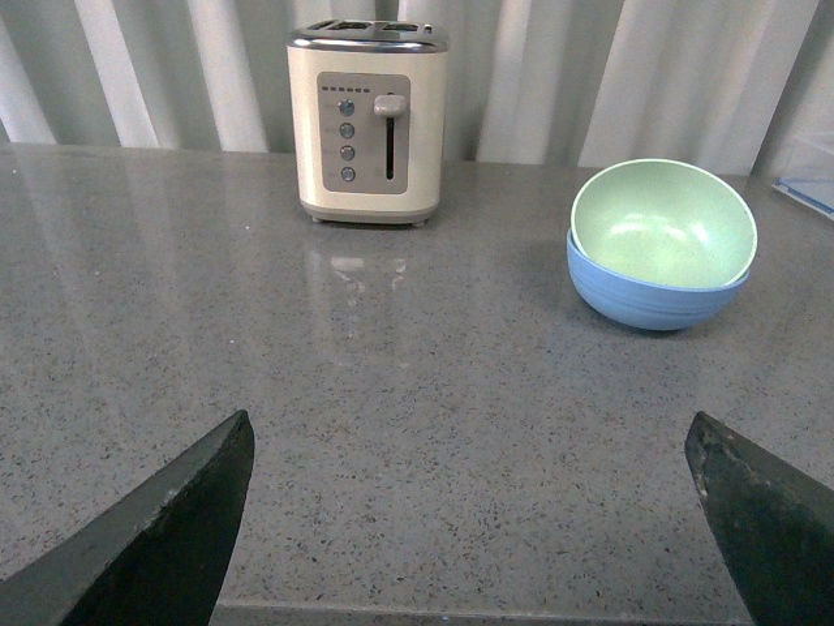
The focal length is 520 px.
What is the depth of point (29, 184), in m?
0.658
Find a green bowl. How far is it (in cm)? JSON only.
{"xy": [658, 221], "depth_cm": 43.5}
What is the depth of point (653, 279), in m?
0.424
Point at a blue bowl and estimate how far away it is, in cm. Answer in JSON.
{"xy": [635, 303], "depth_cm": 36.6}
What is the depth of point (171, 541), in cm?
7.2
